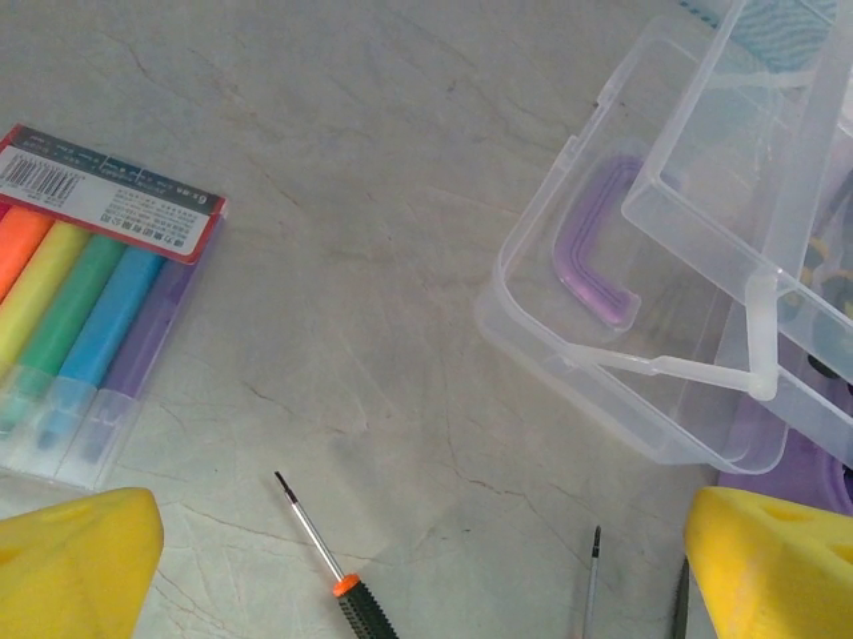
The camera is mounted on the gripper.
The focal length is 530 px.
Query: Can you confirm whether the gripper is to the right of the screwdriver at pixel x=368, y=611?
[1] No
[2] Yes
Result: [2]
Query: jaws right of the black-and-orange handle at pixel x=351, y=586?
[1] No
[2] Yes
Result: [2]
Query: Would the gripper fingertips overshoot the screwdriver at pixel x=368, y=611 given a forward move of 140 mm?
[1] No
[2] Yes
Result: [2]
